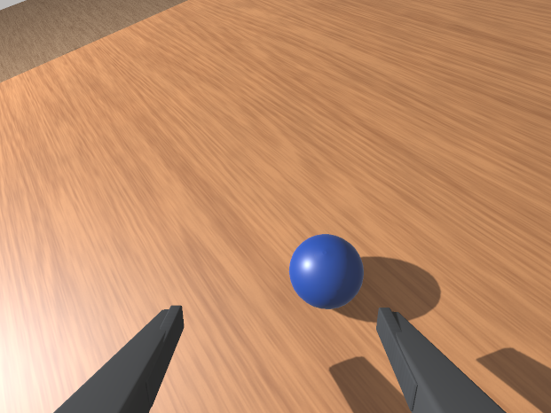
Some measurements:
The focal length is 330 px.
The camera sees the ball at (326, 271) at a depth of 0.170 metres.
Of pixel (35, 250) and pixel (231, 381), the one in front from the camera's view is pixel (231, 381).
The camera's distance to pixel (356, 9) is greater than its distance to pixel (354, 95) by 0.116 metres.
